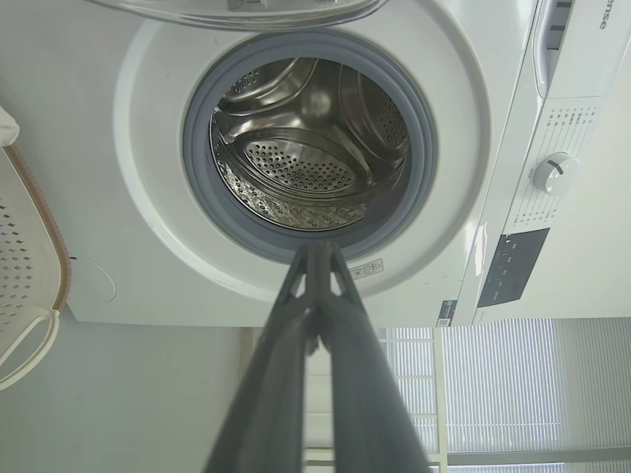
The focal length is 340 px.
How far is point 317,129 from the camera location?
81.6 cm

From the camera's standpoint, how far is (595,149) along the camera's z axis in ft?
1.417

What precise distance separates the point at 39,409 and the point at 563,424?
8.197ft

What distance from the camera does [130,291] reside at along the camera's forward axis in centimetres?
59.5

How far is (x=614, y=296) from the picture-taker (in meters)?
0.605

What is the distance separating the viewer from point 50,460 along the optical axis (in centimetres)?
61.7

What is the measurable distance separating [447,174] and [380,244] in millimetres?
151

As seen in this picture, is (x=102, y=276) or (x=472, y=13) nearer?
(x=472, y=13)

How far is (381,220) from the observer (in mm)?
517

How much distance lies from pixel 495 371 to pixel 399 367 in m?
0.596

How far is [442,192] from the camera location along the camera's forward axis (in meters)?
0.472

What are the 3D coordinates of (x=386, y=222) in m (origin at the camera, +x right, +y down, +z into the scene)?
(0.107, -0.021, 0.509)

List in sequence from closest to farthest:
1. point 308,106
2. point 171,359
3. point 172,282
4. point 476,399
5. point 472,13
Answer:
point 472,13 → point 172,282 → point 308,106 → point 171,359 → point 476,399

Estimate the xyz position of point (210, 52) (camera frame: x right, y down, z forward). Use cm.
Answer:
(-12.4, -21.7, 39.2)

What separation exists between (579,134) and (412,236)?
262mm

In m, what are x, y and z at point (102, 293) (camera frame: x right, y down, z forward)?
(-0.375, 0.100, 0.602)

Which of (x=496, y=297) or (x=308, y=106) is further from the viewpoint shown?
(x=308, y=106)

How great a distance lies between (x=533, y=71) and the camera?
36.7 cm

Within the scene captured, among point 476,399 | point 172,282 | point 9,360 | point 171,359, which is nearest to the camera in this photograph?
point 9,360

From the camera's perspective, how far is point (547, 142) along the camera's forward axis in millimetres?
420

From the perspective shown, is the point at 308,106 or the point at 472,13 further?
the point at 308,106

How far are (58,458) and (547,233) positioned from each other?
96.7 centimetres

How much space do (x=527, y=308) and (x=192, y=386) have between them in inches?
43.72
